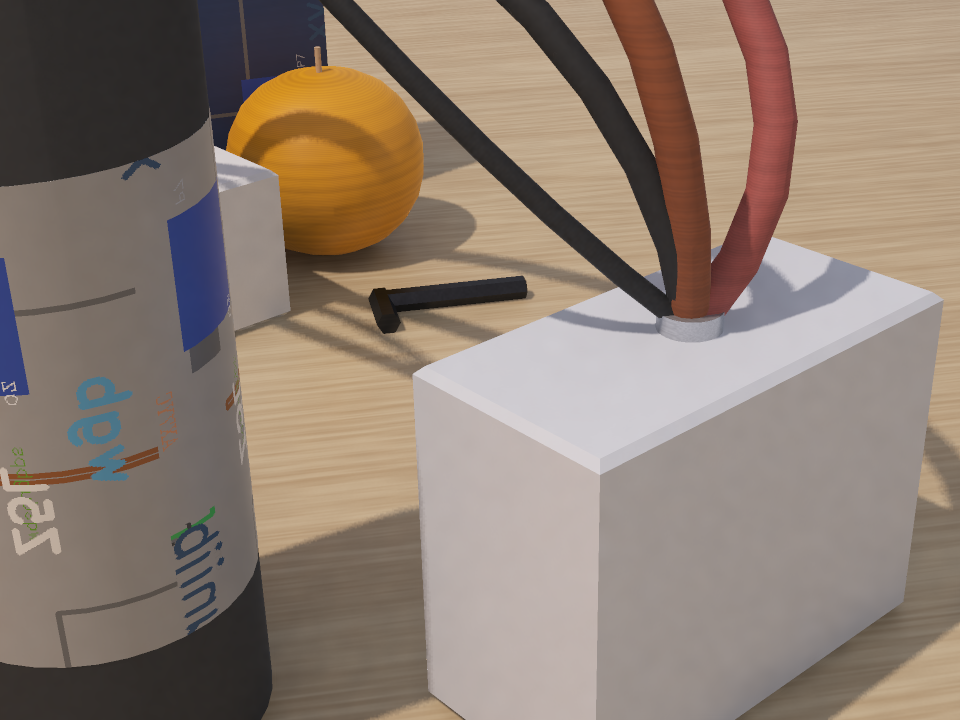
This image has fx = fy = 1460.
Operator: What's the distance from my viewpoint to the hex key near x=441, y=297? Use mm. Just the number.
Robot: 566
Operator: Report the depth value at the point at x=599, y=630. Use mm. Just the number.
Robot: 301
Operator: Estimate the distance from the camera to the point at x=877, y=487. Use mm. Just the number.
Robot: 360
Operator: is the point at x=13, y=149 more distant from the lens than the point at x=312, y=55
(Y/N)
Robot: N
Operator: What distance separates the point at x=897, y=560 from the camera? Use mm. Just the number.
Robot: 381
